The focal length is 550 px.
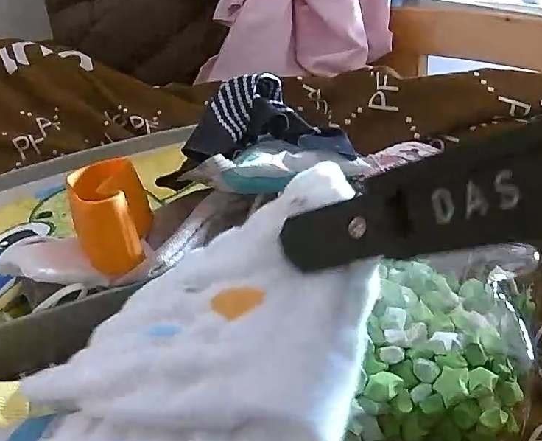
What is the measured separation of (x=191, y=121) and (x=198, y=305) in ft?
1.42

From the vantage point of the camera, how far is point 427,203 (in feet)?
0.33

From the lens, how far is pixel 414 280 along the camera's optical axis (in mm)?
257

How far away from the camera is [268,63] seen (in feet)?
1.94

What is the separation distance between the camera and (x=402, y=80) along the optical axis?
43.6 centimetres

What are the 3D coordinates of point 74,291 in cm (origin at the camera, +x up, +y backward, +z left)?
(-3.5, -27.3, 10.2)

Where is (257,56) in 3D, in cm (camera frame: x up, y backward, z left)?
(18.3, -59.6, 1.0)

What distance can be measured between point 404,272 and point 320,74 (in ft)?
1.16

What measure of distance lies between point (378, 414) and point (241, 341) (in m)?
0.08

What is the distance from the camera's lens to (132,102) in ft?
1.97

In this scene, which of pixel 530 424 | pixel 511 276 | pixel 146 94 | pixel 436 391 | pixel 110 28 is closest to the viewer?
pixel 436 391

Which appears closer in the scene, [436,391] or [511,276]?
[436,391]

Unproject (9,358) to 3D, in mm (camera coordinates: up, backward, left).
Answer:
(-67, -254, 134)

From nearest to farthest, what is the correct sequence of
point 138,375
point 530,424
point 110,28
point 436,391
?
point 138,375 < point 436,391 < point 530,424 < point 110,28

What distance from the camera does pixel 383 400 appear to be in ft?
0.64

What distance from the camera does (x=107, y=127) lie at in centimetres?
56.3

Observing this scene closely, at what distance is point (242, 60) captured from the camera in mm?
607

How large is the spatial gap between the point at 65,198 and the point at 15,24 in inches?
31.58

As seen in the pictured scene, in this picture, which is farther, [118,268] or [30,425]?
[118,268]

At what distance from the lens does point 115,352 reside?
6.58 inches

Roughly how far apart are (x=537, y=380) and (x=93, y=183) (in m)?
0.28

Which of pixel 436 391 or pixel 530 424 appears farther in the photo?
pixel 530 424

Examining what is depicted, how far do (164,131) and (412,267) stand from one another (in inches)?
12.86
